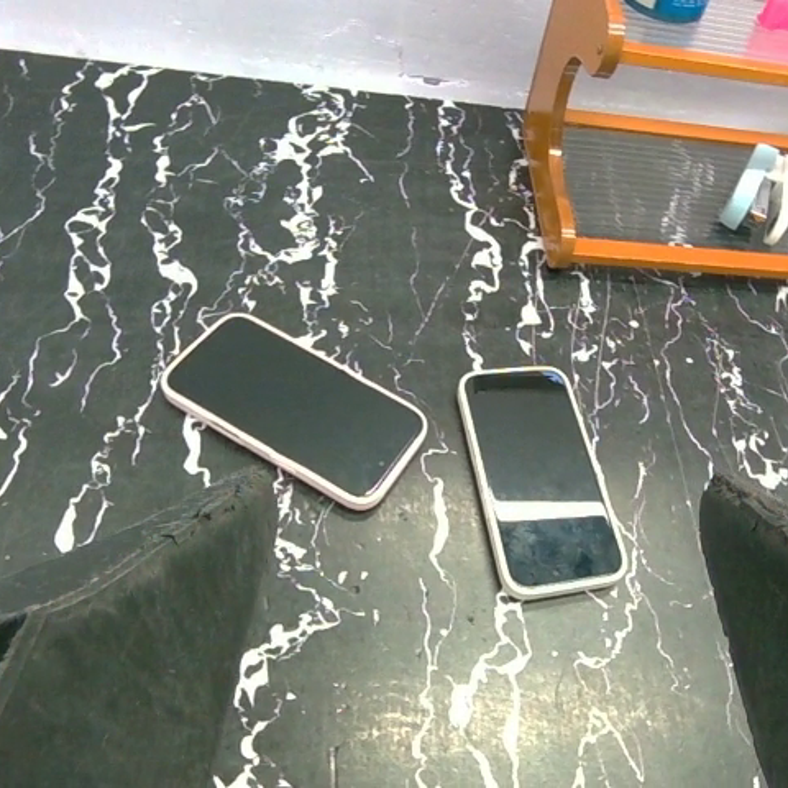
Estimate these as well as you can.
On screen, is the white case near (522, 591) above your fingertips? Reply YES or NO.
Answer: NO
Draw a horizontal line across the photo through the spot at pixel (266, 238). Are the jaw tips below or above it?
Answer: below
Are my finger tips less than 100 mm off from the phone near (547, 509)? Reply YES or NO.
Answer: NO
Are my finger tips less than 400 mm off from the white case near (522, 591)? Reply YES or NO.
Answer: YES
